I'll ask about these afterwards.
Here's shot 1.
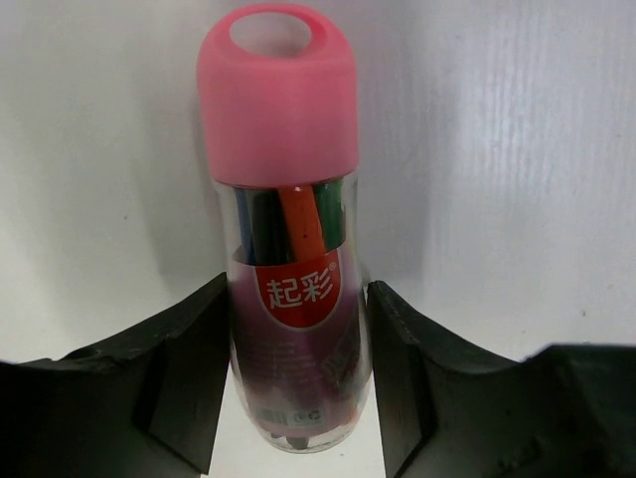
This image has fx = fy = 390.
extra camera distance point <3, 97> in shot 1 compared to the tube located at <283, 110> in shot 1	2.4 cm
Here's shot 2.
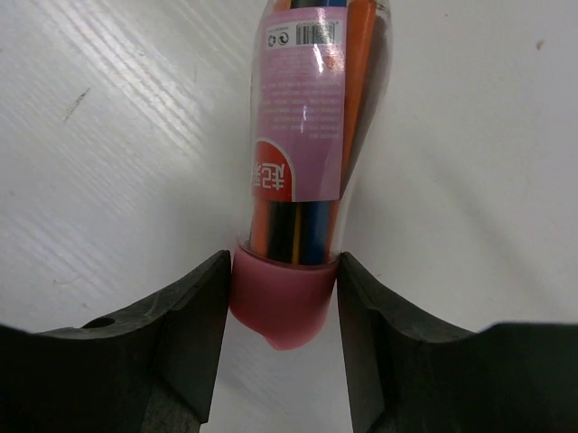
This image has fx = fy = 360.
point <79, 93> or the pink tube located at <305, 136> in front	The pink tube located at <305, 136>
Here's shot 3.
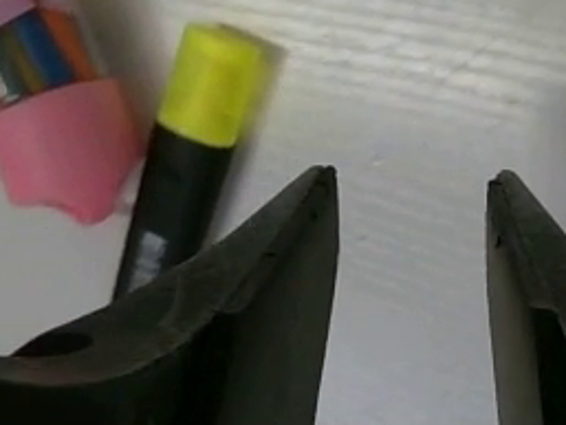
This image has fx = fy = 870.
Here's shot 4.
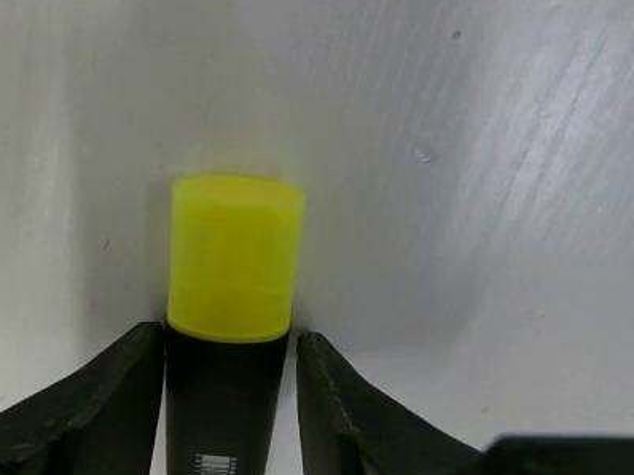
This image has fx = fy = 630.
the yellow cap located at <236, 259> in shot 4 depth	12.1 cm
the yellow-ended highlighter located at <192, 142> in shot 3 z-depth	27.4 cm
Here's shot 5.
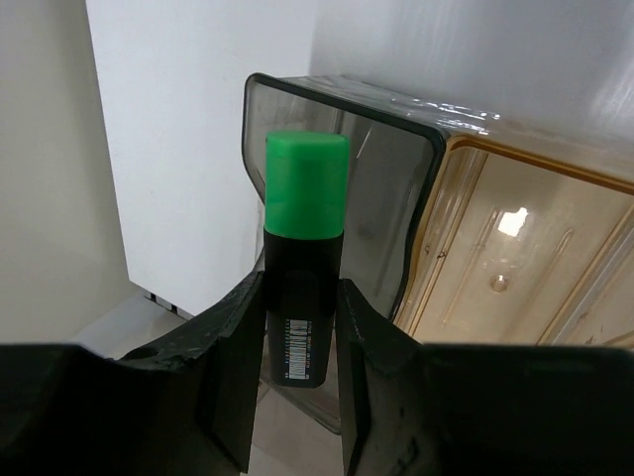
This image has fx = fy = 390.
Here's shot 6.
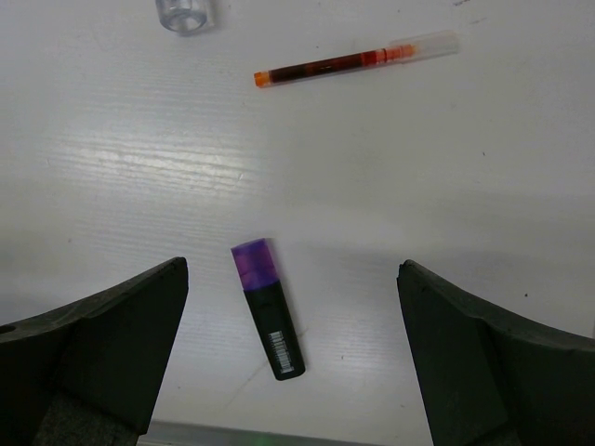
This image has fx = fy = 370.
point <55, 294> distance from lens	28.0 cm
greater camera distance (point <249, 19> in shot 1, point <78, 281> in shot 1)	Point <78, 281> in shot 1
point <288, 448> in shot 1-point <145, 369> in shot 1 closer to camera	Point <145, 369> in shot 1
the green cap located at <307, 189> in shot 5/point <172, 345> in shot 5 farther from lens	The green cap located at <307, 189> in shot 5
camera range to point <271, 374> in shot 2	17.7 cm
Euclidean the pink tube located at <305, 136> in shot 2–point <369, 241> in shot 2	7.6 cm
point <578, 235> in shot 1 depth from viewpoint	14.9 cm
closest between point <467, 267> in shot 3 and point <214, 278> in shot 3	Point <214, 278> in shot 3
